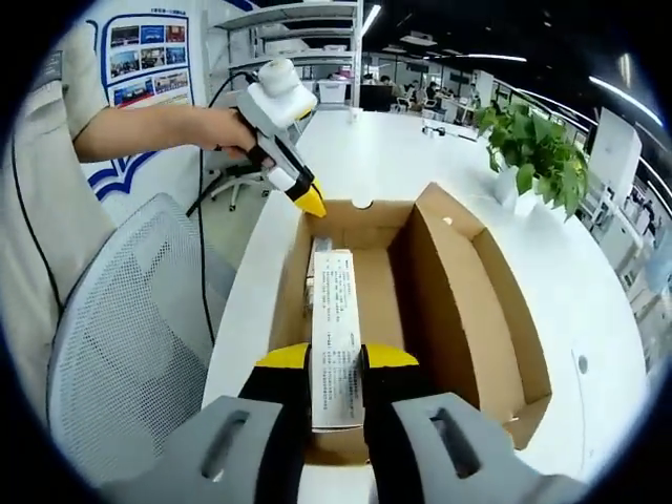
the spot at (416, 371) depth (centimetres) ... 7.9
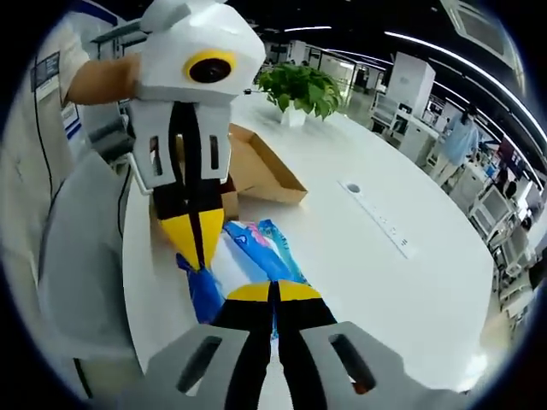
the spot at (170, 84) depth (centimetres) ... 7.0
